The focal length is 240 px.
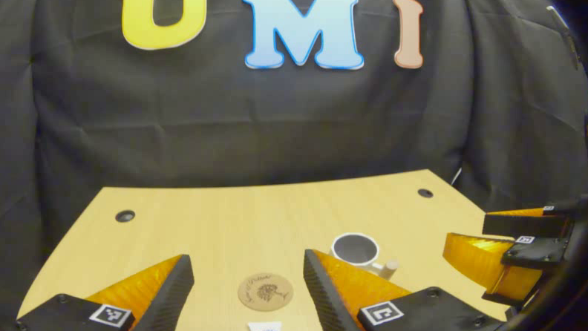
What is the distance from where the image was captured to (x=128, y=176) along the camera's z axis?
762mm

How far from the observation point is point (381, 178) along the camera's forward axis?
2.555 ft

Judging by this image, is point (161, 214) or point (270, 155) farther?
point (270, 155)

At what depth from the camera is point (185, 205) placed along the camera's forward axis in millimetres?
583

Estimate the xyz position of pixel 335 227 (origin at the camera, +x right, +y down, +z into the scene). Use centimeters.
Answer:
(10.5, 17.2, 56.1)

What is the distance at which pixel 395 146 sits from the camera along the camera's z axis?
2.955ft

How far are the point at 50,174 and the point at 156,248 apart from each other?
2.571 ft

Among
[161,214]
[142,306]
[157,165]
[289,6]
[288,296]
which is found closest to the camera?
[142,306]

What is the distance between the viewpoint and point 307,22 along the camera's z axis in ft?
2.17

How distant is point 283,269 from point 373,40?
847mm

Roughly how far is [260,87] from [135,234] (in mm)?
639

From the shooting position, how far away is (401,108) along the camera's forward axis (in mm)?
844

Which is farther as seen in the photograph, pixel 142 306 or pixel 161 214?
pixel 161 214

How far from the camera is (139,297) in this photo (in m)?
0.08

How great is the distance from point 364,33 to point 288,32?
0.28 metres

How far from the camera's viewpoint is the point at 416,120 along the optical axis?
87.9 centimetres

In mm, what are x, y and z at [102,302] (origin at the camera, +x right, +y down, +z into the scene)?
(-77, 73, 61)

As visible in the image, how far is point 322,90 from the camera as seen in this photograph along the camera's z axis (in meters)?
0.78

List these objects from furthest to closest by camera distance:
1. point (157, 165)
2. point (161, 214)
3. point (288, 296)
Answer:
1. point (157, 165)
2. point (161, 214)
3. point (288, 296)

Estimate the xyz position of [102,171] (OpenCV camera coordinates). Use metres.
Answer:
(-0.756, 0.047, 0.723)

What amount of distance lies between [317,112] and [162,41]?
2.039ft

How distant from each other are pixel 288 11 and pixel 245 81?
1.049 feet
